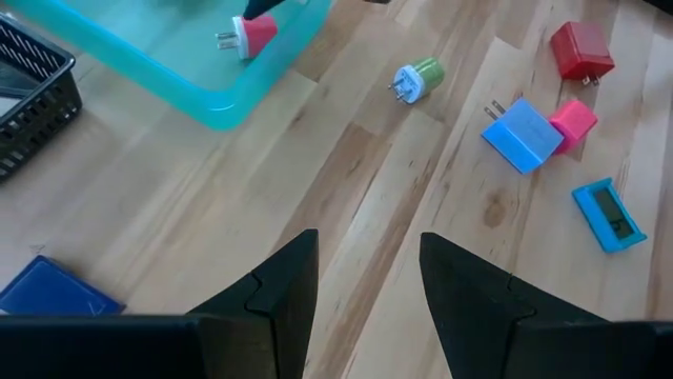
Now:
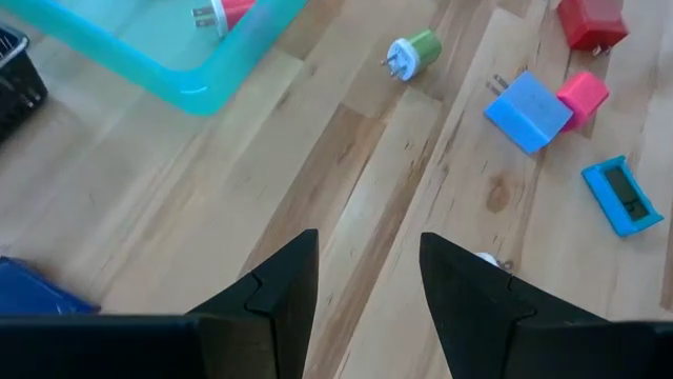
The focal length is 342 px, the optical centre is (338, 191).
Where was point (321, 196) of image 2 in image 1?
[331, 208]
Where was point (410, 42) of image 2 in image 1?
[416, 69]
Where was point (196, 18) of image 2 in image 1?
[220, 41]
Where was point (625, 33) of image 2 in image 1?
[612, 65]
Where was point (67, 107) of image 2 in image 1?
[99, 119]
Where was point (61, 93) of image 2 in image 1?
[94, 106]
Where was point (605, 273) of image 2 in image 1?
[593, 287]
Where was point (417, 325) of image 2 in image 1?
[419, 331]
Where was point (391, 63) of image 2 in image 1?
[397, 87]
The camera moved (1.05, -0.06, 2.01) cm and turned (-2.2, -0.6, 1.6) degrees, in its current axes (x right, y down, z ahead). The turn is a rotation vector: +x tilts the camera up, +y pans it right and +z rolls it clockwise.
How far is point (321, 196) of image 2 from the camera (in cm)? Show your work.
Match in image 1: (331, 208)
Lens distortion: small
With the camera's turn undone = (331, 208) rotated by (2.2, 0.6, -1.6) degrees = (335, 195)
Parallax in x = 335 - 321 = 14 px
Pixels from centre = 335 - 338 = -3 px
Depth = (focal length · move right - pixels from centre · move ahead) / parallax = (342 · 1.05 - (-3) · 2.01) / 14 = (359.1 - (-6.03)) / 14 = 365.13 / 14 = 26.1 cm
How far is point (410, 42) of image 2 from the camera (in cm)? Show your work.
Match in image 1: (416, 69)
Lens distortion: small
With the camera's turn undone = (416, 69) rotated by (2.2, 0.6, -1.6) degrees = (417, 51)
Parallax in y = 51 - 42 = 9 px, too small to triangulate
Depth by eye ≈ 27.8 cm
